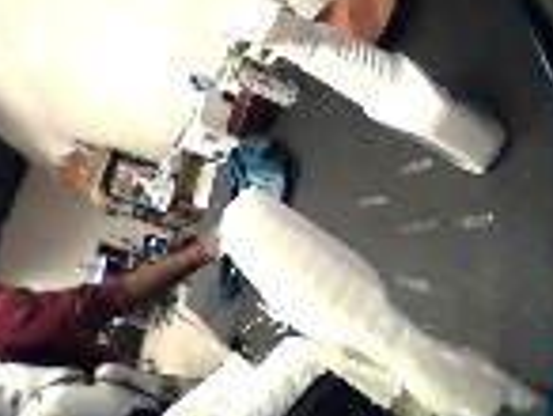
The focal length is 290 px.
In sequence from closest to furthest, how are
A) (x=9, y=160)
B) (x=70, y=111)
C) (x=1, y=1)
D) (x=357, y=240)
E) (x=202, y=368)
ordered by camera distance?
(x=357, y=240) < (x=1, y=1) < (x=70, y=111) < (x=202, y=368) < (x=9, y=160)

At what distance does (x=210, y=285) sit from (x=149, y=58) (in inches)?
40.18

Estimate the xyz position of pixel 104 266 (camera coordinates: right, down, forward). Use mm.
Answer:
(-2909, 1200, 4581)

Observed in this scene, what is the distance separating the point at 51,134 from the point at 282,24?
3387 mm

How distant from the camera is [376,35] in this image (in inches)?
15.52

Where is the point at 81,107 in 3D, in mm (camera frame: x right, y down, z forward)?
(-1450, -669, 1722)

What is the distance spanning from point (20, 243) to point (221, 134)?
566.1cm

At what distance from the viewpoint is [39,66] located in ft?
4.05

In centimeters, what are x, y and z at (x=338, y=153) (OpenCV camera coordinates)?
(11.1, -9.2, 49.9)

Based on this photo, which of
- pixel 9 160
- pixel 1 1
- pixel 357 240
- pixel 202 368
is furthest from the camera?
pixel 9 160

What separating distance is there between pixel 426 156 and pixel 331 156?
0.673 ft

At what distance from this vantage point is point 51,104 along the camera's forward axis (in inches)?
68.17

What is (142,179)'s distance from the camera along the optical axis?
1.72m

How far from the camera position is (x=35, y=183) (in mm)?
4496

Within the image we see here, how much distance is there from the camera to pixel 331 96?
55.5 centimetres

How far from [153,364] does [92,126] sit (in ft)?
12.29

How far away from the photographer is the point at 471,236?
265 mm

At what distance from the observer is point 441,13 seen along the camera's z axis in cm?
31.5

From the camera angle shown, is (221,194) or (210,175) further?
(210,175)

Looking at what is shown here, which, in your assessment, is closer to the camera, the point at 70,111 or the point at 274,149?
the point at 274,149

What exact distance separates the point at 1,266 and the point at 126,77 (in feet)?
17.73

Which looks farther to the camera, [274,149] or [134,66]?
[134,66]

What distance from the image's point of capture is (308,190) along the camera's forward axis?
1.832 feet
